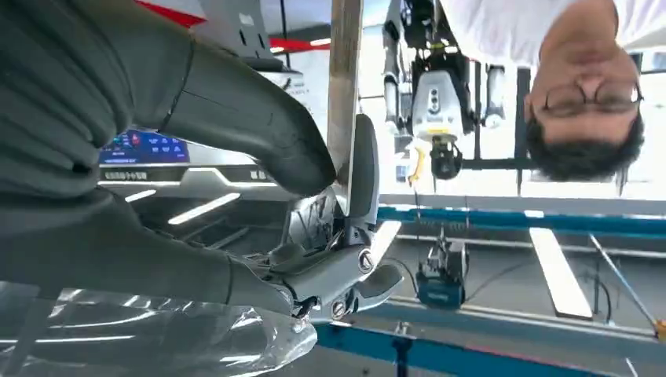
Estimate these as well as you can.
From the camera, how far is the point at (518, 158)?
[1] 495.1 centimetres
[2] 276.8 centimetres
1
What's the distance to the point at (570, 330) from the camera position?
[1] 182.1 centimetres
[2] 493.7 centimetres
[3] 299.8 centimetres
1
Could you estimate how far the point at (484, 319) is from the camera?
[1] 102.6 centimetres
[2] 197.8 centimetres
2
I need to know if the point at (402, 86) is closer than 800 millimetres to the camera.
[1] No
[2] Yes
1
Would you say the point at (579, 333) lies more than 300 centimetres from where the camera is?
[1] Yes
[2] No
2
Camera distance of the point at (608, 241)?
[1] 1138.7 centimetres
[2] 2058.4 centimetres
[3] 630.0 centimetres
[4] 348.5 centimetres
4
